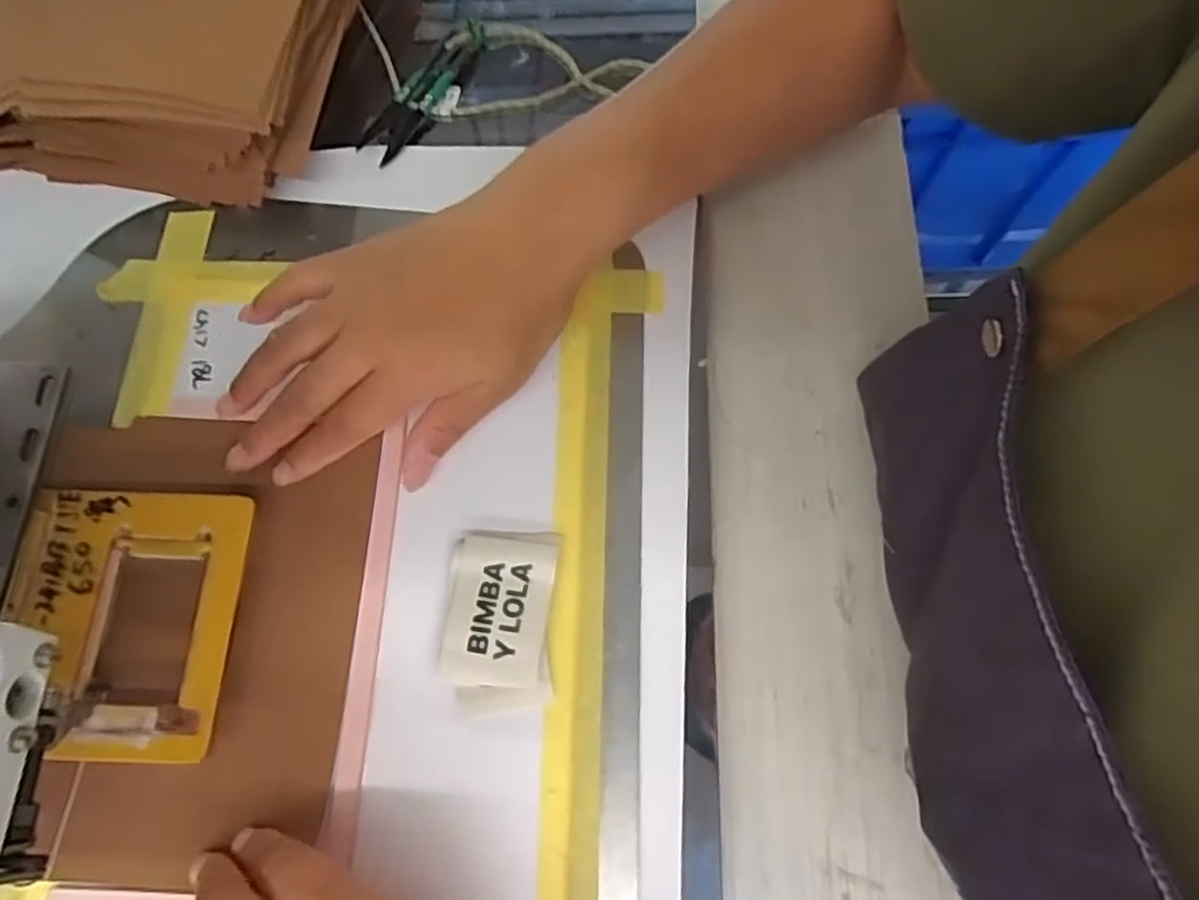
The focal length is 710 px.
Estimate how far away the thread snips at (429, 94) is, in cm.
39.2
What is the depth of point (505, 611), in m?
0.29
